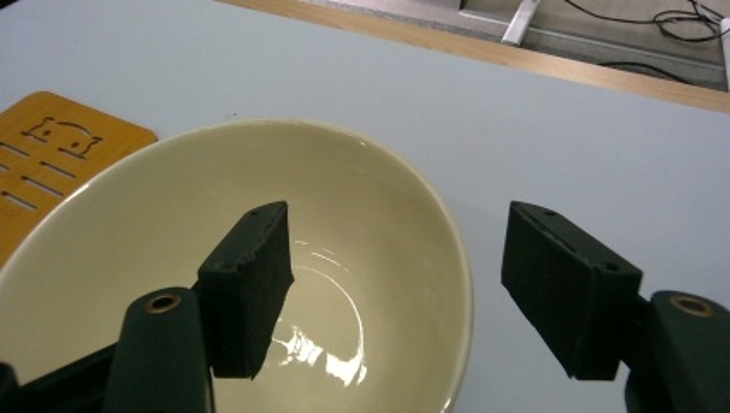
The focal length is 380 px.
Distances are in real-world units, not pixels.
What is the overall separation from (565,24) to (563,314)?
1886mm

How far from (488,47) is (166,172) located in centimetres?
34.9

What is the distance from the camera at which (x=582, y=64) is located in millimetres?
363

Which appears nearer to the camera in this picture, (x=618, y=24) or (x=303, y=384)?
(x=303, y=384)

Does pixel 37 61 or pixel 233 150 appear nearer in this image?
pixel 233 150

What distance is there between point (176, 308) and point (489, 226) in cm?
20.1

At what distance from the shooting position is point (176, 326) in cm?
6.0

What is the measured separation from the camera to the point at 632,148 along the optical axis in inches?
10.55

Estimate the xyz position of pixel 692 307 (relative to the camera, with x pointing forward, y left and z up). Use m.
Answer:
(0.064, -0.056, -0.017)

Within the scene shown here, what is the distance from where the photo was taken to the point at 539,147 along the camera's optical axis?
0.271m

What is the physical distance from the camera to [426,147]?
27.3 cm

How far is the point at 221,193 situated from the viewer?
0.152 meters

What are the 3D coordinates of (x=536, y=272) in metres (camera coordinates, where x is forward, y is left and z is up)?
(0.084, -0.039, -0.015)

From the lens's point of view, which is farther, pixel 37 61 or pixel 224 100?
pixel 37 61

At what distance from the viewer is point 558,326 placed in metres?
0.076

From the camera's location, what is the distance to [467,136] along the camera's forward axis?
0.278 meters

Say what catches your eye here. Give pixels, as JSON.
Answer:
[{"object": "bowl", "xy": [379, 214]}]

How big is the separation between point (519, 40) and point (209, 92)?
1.444 m
